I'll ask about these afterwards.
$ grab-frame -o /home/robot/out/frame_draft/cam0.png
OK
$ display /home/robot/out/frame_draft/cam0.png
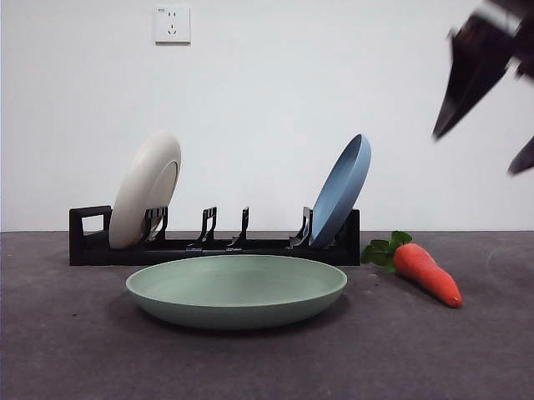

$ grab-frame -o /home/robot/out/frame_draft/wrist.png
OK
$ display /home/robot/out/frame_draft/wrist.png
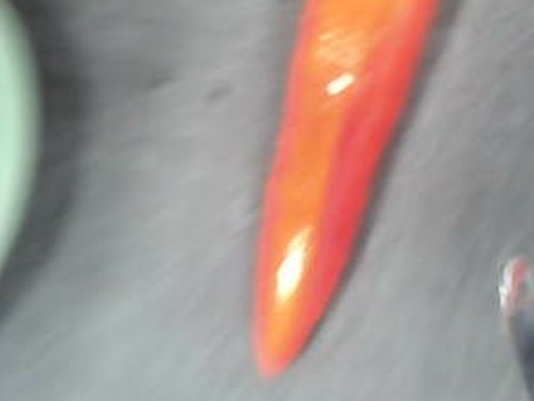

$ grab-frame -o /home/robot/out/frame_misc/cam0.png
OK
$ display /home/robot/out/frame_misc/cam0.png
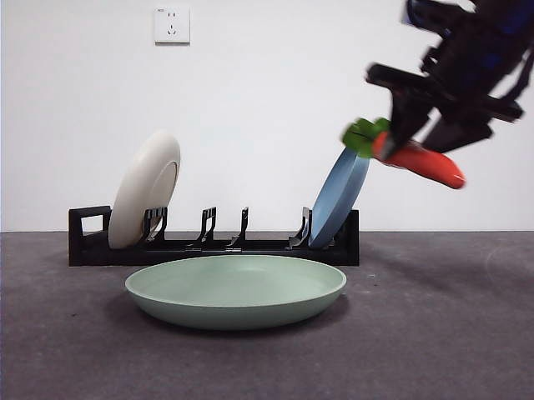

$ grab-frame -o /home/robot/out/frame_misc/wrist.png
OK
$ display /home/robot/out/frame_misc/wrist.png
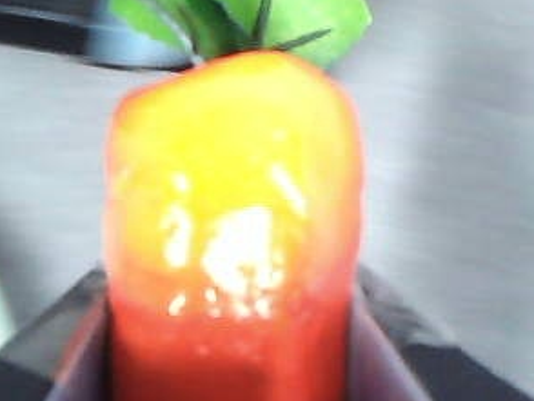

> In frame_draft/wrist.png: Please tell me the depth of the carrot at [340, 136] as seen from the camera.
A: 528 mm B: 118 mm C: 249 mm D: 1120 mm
C: 249 mm
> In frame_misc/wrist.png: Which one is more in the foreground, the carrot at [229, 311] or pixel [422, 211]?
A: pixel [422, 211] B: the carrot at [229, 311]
B: the carrot at [229, 311]
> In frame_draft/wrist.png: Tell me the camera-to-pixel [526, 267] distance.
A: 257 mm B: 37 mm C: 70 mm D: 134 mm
A: 257 mm
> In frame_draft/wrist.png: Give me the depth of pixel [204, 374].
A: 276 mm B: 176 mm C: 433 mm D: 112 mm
A: 276 mm
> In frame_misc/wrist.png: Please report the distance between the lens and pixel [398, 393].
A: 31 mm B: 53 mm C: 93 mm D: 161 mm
C: 93 mm
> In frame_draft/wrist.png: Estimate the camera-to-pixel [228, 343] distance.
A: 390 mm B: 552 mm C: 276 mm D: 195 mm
C: 276 mm
